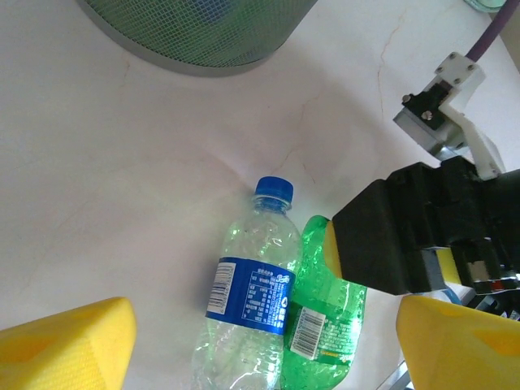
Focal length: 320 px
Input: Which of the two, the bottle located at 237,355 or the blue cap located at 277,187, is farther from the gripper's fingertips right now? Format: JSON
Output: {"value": "blue cap"}
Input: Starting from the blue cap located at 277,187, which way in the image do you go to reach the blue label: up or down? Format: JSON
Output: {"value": "down"}
